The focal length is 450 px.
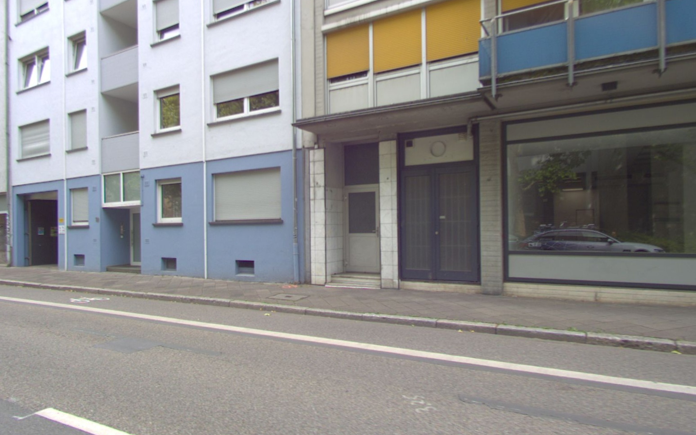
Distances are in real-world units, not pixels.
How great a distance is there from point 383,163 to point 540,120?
3201 mm

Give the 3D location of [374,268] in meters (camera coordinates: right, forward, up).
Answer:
(0.66, 11.19, -1.23)

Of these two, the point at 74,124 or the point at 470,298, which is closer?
the point at 470,298

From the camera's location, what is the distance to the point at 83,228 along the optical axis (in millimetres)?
15489

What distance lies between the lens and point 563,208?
26.6m

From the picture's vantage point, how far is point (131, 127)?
16397 millimetres

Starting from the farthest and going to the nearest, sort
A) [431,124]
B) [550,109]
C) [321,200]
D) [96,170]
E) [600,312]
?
[96,170] > [321,200] > [431,124] > [550,109] > [600,312]

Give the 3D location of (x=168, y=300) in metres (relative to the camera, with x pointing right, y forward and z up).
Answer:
(-4.12, 10.04, -1.86)

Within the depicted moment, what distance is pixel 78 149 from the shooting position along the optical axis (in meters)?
16.0

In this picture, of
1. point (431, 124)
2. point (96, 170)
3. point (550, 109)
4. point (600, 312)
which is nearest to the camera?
point (600, 312)

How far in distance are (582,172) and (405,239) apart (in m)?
11.2

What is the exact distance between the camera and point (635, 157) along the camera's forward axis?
14121mm

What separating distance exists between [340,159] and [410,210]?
2.59m

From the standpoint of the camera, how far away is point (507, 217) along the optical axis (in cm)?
904

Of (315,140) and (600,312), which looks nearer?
(600,312)

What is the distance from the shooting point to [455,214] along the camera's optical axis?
31.2 ft

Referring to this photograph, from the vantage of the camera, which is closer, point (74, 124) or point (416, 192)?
point (416, 192)

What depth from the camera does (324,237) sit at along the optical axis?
1082 cm

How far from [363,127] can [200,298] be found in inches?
207

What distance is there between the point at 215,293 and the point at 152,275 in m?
4.63

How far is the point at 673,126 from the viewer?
7869 millimetres

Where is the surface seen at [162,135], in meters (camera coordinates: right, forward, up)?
(-5.72, 13.52, 2.46)

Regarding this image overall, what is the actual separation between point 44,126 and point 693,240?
21707 millimetres
